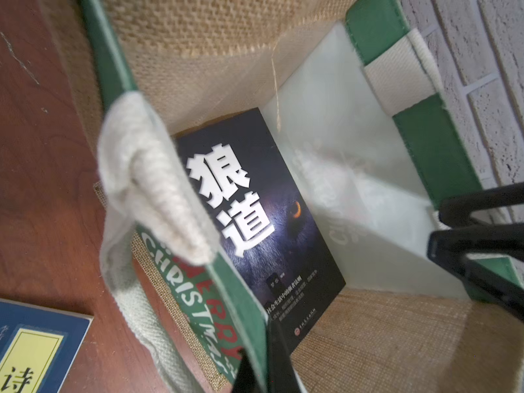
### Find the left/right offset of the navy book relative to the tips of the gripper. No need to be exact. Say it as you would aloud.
left by twenty centimetres

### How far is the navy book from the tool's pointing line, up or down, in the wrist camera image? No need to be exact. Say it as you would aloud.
down by nine centimetres

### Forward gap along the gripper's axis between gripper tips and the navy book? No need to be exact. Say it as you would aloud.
five centimetres

